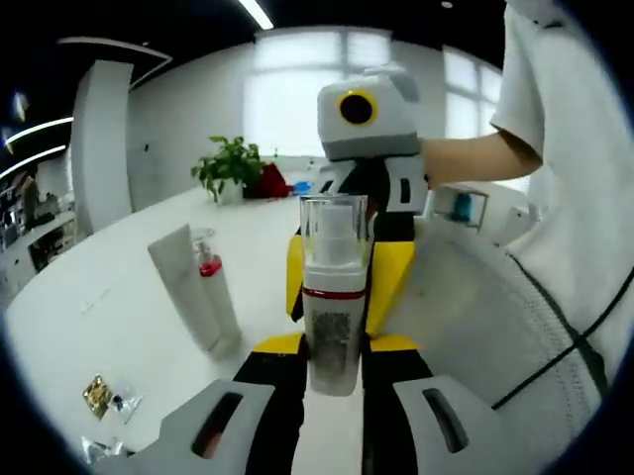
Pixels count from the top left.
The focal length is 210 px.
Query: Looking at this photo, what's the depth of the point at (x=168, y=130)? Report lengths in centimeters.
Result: Approx. 214.7 cm.
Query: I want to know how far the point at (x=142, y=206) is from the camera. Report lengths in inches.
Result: Approx. 102.3 in.
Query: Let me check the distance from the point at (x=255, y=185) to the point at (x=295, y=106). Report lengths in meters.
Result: Approx. 1.591 m.
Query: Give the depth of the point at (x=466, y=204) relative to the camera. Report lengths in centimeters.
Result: Approx. 217.7 cm.
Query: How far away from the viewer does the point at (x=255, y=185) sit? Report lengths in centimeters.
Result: Approx. 106.1 cm.
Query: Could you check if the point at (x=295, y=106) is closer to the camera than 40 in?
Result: No.
